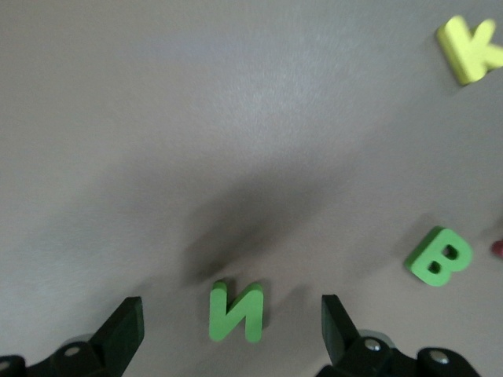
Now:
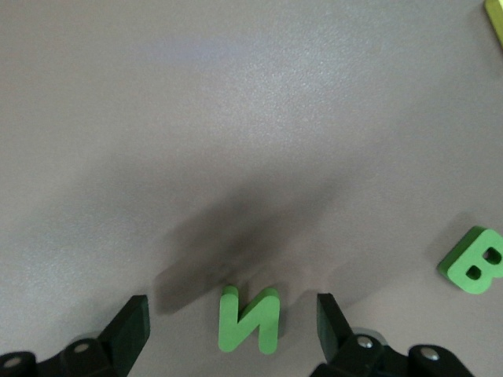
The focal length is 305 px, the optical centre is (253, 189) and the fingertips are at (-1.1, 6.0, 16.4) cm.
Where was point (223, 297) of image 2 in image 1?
[213, 292]
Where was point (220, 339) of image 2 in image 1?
[211, 330]
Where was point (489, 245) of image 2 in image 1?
[447, 242]
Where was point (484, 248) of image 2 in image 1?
[443, 245]
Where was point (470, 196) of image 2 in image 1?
[431, 200]
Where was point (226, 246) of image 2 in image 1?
[220, 245]
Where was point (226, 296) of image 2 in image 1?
[216, 291]
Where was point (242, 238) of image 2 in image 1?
[235, 237]
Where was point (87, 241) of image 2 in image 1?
[92, 243]
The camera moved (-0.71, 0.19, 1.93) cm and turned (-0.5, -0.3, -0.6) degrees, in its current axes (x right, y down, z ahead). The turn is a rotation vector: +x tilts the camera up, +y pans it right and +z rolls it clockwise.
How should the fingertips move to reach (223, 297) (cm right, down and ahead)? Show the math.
In image 1: (213, 292)
Lens distortion: small
Corrected for the turn = (213, 292) rotated by (0.5, 0.3, 0.6) degrees = (214, 289)
Disparity in x = 214 − 223 = -9 px, too small to triangulate
Depth by eye ≈ 14.8 cm
Right of the camera = (x − centre x) × depth / focal length = (223 − 253) × 14.8 / 305 = -1.5 cm
Down from the camera = (y − centre y) × depth / focal length = (297 − 189) × 14.8 / 305 = 5.2 cm
From the fingertips = (right, down, depth) − fingertips = (-1.5, 5.2, 14.8) − (-1.1, 6.0, 16.4) = (-0.4, -0.8, -1.6) cm
Between the fingers? yes
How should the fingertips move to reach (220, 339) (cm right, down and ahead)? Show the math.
In image 1: (211, 330)
Lens distortion: small
Corrected for the turn = (211, 330) rotated by (0.5, 0.3, 0.6) degrees = (211, 326)
Disparity in y = 326 − 339 = -13 px
Pixels from centre = 326 − 189 = 137 px
Depth = (focal length × move down − pixels from centre × move ahead) / disparity = (305 × 0.19 − 137 × 1.93) / (-13) = (57.95 − 264.41) / (-13) = -206.46 / (-13) = 15.9 cm
Right of the camera = (x − centre x) × depth / focal length = (220 − 253) × 15.9 / 305 = -1.7 cm
Down from the camera = (y − centre y) × depth / focal length = (339 − 189) × 15.9 / 305 = 7.8 cm
From the fingertips = (right, down, depth) − fingertips = (-1.7, 7.8, 15.9) − (-1.1, 6.0, 16.4) = (-0.6, 1.8, -0.5) cm
Between the fingers? maybe
